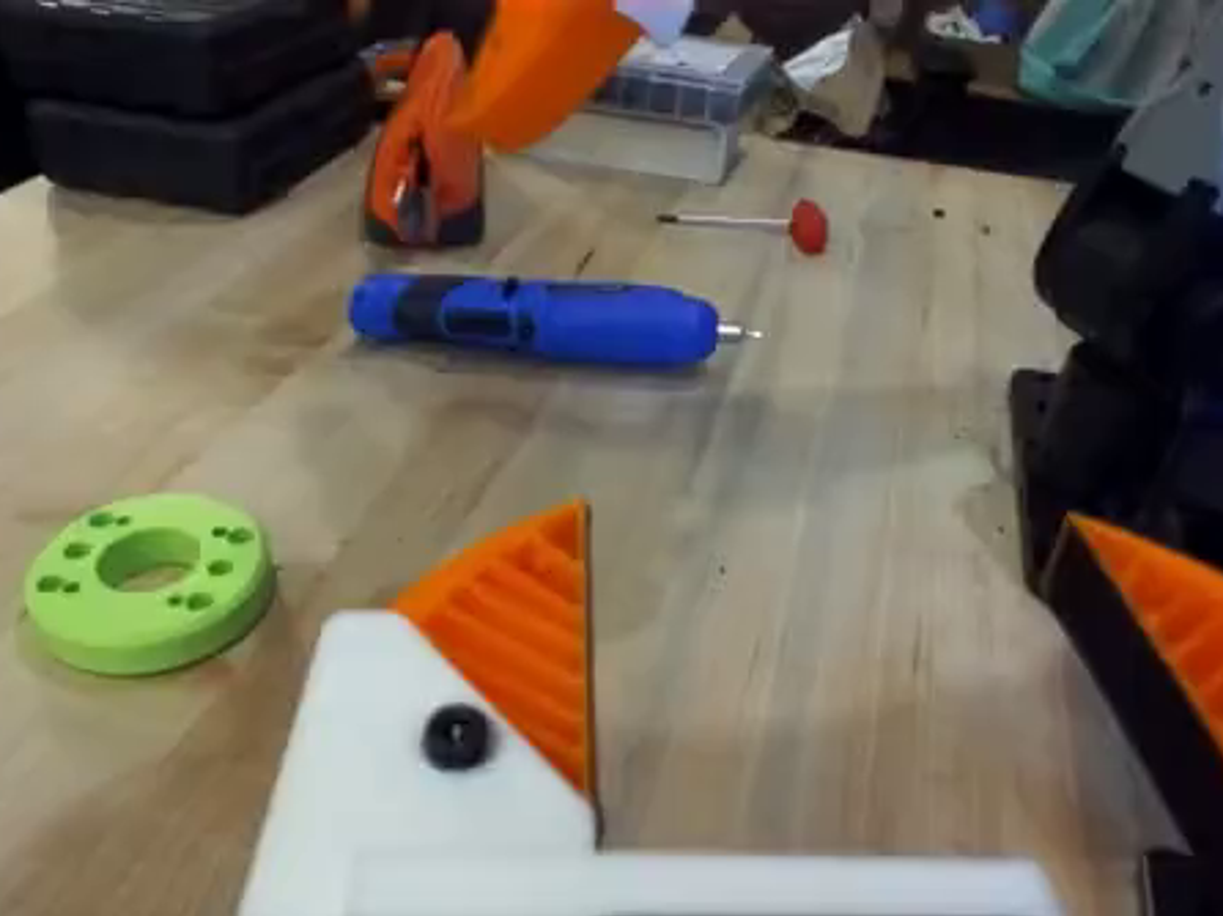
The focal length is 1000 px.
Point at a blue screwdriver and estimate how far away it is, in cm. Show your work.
Position in the image: (536, 319)
Edge pixels: (353, 298), (718, 335)
Span in the image = sqrt((718 - 353)**2 + (335 - 298)**2) = 367 px
Real span ~ 20.2 cm
Distance from the camera = focal length * real span / span in the image = 1000 * 20.2 / 367 = 55.0 cm
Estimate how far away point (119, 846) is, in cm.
30.9
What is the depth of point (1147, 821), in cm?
34.1
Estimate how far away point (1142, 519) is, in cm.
44.9
